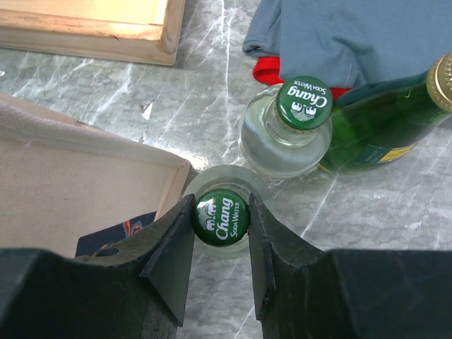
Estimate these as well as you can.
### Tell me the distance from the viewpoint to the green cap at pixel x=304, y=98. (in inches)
5.0 inches

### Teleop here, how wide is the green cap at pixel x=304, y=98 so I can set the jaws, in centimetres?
2.6 centimetres

